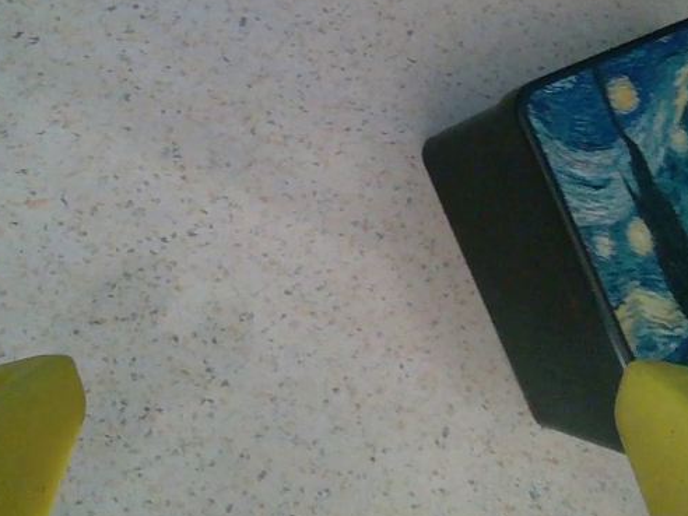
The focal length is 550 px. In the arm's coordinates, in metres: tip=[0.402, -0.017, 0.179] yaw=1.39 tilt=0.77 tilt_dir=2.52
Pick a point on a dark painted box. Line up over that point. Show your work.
Dark painted box: pixel (614, 199)
Spot straight below the gripper: (207, 333)
Gap right in the image ≈ 0.153 m
Gap up in the image ≈ 0.056 m
Image right, in the arm's axes = (cos(yaw), sin(yaw)) = (cos(1.39), sin(1.39)) = (0.180, 0.984)
Image up, in the arm's axes = (-sin(yaw), cos(yaw)) = (-0.984, 0.180)
Move = gap right × image right + gap up × image up = 0.153 × (0.180, 0.984) + 0.056 × (-0.984, 0.180) = (-0.028, 0.161) m
Target = tip + move = (0.402, -0.017) + (-0.028, 0.161) = (0.374, 0.144) m
Length of the move = √((-0.028)² + 0.161²) = 0.163 m
Lined up to begin with (within 0.02 m)? 0.163 ≥ 0.02, so no
